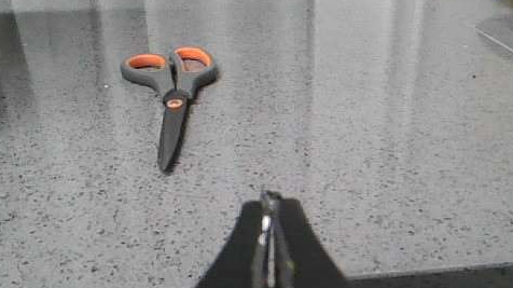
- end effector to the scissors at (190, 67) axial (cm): 35.1
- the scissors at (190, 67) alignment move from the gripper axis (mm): 69 to the left; 71 down
